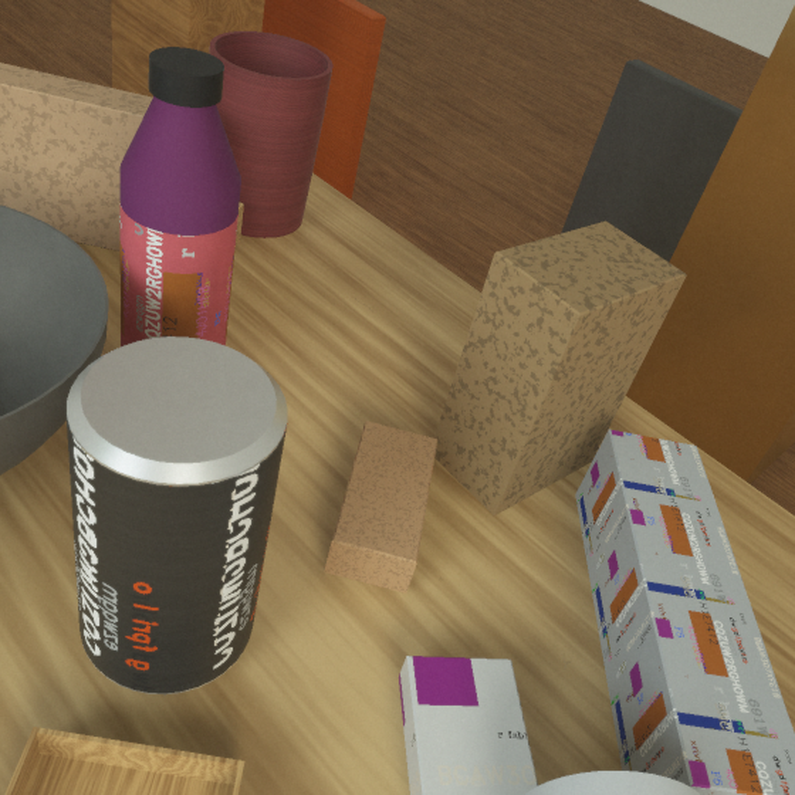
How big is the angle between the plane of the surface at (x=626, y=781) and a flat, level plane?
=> Roughly 12 degrees
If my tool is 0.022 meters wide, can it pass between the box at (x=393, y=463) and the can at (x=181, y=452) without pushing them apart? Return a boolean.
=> True
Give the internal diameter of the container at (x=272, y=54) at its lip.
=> Roughly 0.070 meters
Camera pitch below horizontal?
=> Roughly 39 degrees
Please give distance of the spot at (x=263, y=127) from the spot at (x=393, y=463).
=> Roughly 0.240 meters
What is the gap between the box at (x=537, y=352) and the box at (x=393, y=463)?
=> Roughly 0.008 meters
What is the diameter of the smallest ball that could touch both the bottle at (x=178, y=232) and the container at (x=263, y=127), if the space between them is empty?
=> Roughly 0.118 meters
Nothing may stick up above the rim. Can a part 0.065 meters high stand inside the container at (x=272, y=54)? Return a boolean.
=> True
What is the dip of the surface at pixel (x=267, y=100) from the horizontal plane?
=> Roughly 89 degrees
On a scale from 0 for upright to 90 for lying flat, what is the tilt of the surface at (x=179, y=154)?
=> Roughly 22 degrees
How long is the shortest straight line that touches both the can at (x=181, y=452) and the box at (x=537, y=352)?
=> Roughly 0.128 meters
